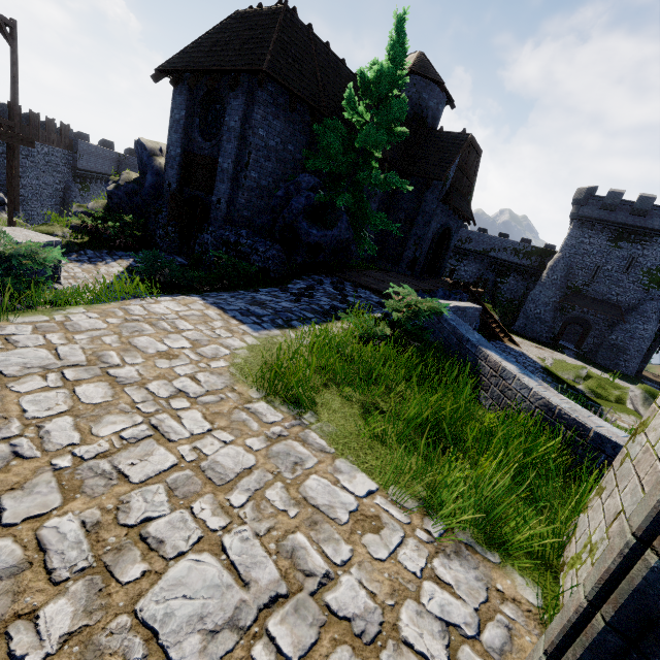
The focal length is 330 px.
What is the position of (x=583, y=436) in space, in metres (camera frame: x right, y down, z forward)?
(2.83, 1.19, 3.69)

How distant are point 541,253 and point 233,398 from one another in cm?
4740

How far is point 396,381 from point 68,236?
15.3m

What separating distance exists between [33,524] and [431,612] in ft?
7.42

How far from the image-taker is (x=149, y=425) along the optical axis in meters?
2.69

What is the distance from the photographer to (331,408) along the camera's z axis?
12.1ft

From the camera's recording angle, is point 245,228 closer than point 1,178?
Yes

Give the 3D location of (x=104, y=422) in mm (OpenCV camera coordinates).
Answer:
(-1763, 722, 2582)

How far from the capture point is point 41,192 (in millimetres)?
28594

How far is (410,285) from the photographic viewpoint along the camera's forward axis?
16.6 metres

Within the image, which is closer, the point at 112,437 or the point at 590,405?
the point at 112,437

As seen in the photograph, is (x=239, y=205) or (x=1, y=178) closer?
(x=239, y=205)

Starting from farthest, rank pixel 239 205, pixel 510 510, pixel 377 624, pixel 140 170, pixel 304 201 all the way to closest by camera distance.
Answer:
1. pixel 140 170
2. pixel 239 205
3. pixel 304 201
4. pixel 510 510
5. pixel 377 624

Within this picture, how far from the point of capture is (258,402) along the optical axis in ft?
11.4

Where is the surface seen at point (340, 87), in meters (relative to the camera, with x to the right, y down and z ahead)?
(0.51, -11.34, 15.41)

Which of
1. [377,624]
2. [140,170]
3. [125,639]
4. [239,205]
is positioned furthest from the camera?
[140,170]

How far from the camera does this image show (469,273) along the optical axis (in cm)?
4638

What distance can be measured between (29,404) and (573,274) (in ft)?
151

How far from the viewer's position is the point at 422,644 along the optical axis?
1.74 metres

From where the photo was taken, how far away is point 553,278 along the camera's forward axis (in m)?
37.8

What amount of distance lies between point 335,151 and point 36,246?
10430mm

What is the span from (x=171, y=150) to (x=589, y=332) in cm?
4341

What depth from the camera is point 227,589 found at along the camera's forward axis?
174 centimetres
